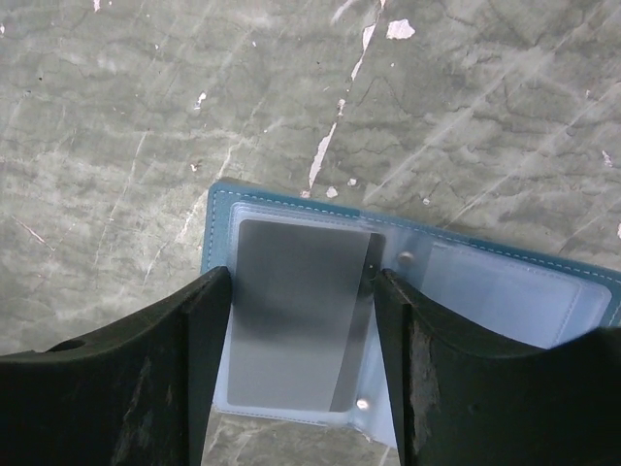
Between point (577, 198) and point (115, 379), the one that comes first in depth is point (115, 379).
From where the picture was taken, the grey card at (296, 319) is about 0.157 m away.
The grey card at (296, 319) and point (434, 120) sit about 0.093 m from each other.
